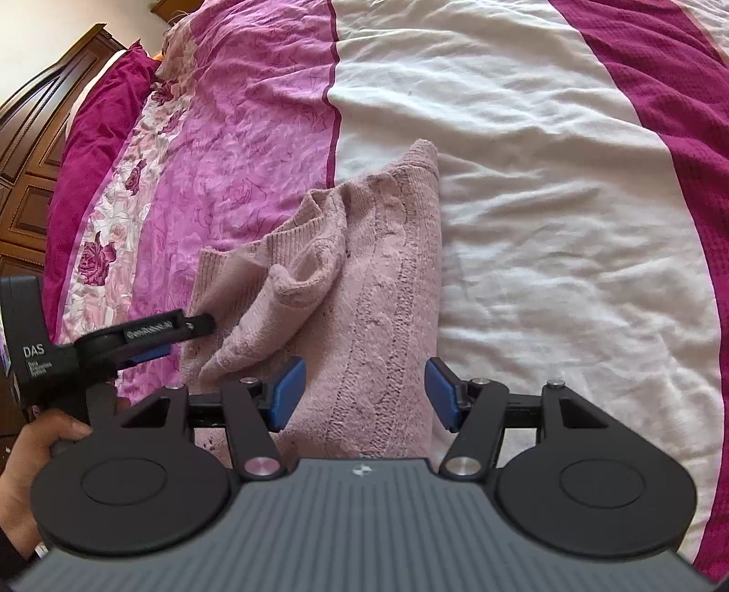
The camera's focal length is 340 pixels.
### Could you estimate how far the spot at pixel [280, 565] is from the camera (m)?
~0.034 meters

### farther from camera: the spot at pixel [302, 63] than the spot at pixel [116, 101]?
No

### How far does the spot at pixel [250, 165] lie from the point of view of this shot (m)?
~0.415 meters

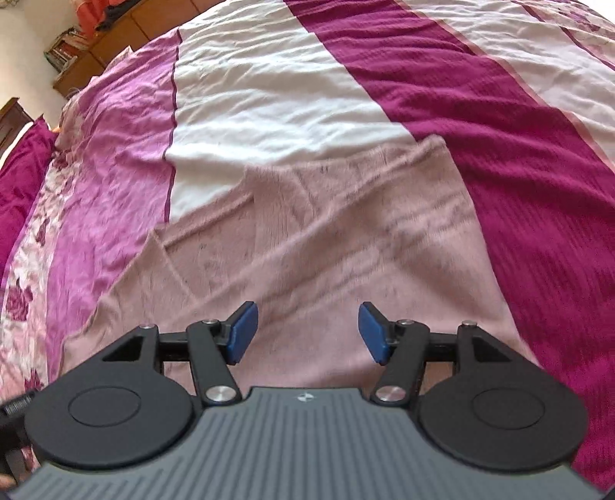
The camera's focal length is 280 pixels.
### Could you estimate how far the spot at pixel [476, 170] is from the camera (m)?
~0.219 meters

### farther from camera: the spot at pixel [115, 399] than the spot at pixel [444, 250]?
No

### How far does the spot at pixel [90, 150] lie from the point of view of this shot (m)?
~0.584 meters

